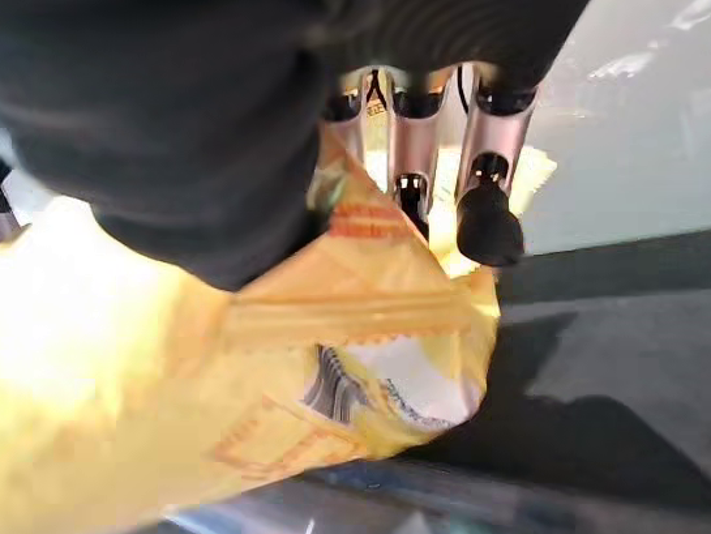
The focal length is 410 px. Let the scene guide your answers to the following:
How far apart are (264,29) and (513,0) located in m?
0.045

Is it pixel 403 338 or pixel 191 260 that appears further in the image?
pixel 403 338

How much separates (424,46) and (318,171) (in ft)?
0.102

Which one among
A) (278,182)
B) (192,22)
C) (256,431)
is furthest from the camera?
(256,431)

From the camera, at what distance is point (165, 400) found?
90 millimetres

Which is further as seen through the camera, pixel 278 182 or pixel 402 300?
pixel 402 300

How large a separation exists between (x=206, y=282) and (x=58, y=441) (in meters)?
0.054

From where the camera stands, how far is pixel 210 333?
3.53 inches

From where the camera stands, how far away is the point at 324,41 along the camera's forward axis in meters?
0.067

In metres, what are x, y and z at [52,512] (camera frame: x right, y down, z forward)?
(-0.072, 0.058, 0.093)

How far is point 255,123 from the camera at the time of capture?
6.0cm

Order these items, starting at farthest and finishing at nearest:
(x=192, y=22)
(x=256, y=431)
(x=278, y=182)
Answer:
(x=256, y=431)
(x=278, y=182)
(x=192, y=22)

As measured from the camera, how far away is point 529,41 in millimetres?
83

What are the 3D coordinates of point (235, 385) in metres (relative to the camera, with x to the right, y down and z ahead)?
(-0.028, 0.028, 0.094)

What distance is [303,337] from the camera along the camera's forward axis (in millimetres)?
94

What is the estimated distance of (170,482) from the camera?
9.7 cm

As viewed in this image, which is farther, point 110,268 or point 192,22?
point 110,268

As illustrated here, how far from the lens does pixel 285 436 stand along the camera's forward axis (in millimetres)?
105

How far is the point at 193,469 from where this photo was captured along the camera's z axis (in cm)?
9.9

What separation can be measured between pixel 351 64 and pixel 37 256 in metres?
0.088

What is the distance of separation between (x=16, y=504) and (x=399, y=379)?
9.6 centimetres

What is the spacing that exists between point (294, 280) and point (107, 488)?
6.7 centimetres

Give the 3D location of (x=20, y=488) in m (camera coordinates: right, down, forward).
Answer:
(-0.077, 0.051, 0.090)
